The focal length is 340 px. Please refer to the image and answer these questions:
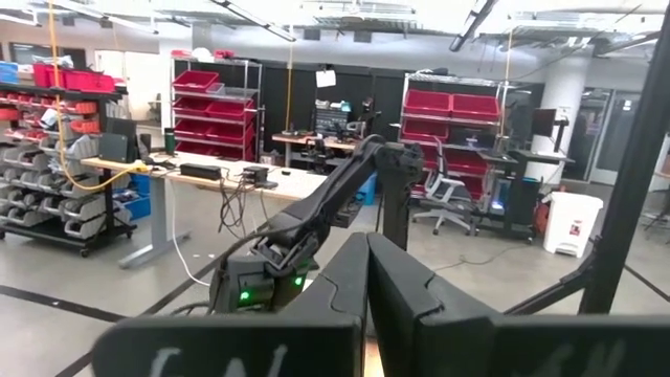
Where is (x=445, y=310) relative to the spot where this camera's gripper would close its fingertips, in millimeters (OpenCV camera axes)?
(9, 2, -50)

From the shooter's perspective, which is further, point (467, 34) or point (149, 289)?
point (467, 34)

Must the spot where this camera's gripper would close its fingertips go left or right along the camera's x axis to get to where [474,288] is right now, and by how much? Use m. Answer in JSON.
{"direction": "right", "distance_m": 1.115}

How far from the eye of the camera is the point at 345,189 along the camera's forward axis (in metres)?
0.537

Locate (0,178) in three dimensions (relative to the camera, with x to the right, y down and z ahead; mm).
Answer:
(-2708, -106, 2696)

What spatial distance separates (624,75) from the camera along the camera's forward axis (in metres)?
4.641

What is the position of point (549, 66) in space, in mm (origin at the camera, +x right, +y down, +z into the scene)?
(3014, -1785, 4781)

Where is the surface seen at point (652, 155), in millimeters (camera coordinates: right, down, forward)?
(505, -58, 537)

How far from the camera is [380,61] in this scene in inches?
208.84

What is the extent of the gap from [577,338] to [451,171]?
4.731m

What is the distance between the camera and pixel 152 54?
18.379 feet

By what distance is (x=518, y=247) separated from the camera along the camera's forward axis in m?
3.705

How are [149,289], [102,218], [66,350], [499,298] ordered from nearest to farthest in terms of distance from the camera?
[66,350], [149,289], [499,298], [102,218]

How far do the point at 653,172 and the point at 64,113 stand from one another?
3184 mm

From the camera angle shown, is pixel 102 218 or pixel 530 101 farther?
pixel 530 101

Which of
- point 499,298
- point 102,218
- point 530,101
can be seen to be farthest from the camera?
point 530,101

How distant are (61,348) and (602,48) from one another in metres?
6.508

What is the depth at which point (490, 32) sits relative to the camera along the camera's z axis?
483.8cm

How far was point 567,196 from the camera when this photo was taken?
3457 mm

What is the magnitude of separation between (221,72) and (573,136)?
214.59 inches

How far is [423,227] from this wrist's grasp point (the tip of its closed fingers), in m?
4.130

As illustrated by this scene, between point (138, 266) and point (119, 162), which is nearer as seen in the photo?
point (119, 162)

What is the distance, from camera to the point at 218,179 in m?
2.221

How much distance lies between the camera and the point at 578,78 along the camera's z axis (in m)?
4.728

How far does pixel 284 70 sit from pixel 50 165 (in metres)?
3.583

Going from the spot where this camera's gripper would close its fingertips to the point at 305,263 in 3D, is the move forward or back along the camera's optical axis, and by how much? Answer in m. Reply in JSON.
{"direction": "forward", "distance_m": 0.379}

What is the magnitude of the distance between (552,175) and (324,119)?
10.333 feet
